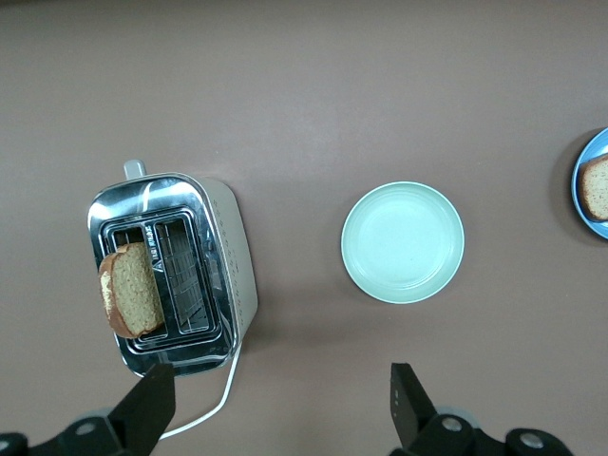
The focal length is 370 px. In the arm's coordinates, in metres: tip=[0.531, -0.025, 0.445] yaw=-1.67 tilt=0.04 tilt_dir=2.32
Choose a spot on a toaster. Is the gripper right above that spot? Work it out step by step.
Toaster: at (184, 218)
Where the gripper would land: (308, 237)
Error right in the picture ≈ -0.140 m
Error up in the picture ≈ 0.049 m
Picture right, in the arm's axes = (cos(yaw), sin(yaw)) = (cos(-1.67), sin(-1.67)) = (-0.099, -0.995)
Picture up, in the arm's axes = (-sin(yaw), cos(yaw)) = (0.995, -0.099)
Move = error right × picture right + error up × picture up = -0.140 × (-0.099, -0.995) + 0.049 × (0.995, -0.099) = (0.063, 0.134) m
Target = tip + move = (0.531, -0.025) + (0.063, 0.134) = (0.594, 0.109) m
Distance to move = √(0.063² + 0.134²) = 0.148 m
Lined up (within 0.02 m)? 0.148 ≥ 0.02, so no
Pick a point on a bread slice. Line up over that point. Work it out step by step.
Bread slice: at (129, 292)
Where the gripper would land: (308, 237)
Error right in the picture ≈ -0.199 m
Error up in the picture ≈ -0.032 m
Picture right, in the arm's axes = (cos(yaw), sin(yaw)) = (cos(-1.67), sin(-1.67)) = (-0.099, -0.995)
Picture up, in the arm's axes = (-sin(yaw), cos(yaw)) = (0.995, -0.099)
Move = error right × picture right + error up × picture up = -0.199 × (-0.099, -0.995) + (-0.032) × (0.995, -0.099) = (-0.012, 0.201) m
Target = tip + move = (0.531, -0.025) + (-0.012, 0.201) = (0.519, 0.176) m
Distance to move = √((-0.012)² + 0.201²) = 0.201 m
Already lined up (within 0.02 m)? 0.201 ≥ 0.02, so no
